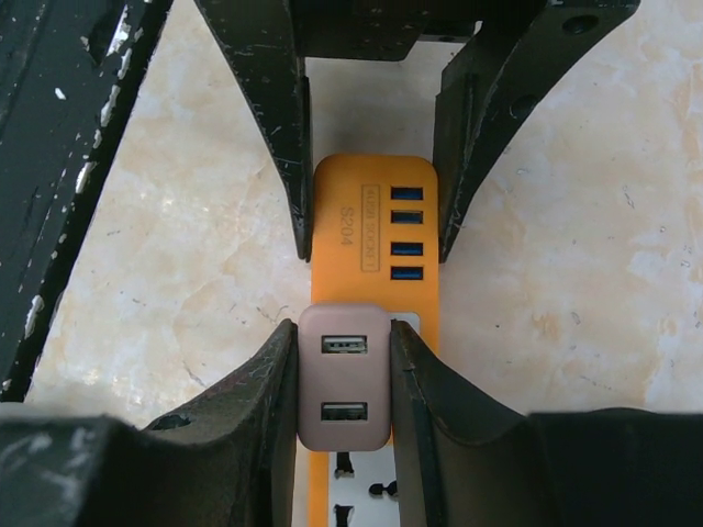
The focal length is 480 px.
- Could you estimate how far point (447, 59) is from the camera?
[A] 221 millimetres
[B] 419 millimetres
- [A]
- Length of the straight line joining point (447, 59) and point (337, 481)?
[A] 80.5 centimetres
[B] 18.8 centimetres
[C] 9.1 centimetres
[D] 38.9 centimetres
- [B]
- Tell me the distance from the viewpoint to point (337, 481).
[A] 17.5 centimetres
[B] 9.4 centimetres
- [A]
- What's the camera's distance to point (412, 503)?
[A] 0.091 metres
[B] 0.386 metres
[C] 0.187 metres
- [A]
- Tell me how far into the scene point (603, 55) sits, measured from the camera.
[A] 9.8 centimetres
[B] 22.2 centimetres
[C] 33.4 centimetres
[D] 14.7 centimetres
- [B]
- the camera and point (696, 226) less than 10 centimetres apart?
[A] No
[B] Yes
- [A]
